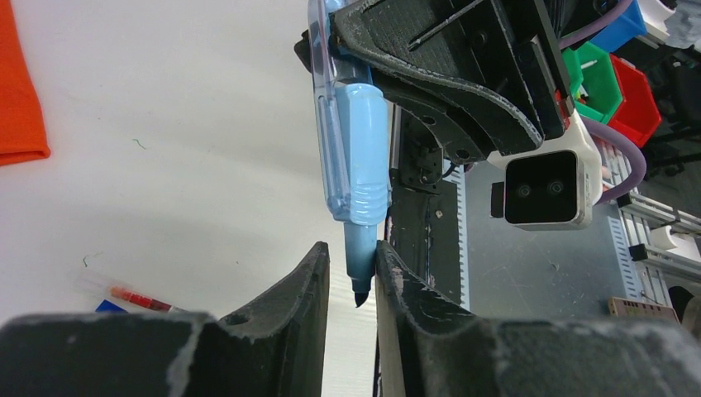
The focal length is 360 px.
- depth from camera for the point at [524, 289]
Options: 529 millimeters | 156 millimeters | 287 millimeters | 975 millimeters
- 529 millimeters
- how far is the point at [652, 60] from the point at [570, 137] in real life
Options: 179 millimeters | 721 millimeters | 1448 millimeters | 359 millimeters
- 1448 millimeters
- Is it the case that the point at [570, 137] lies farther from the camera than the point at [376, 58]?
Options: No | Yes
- Yes
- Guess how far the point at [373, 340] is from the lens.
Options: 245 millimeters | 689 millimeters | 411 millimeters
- 411 millimeters
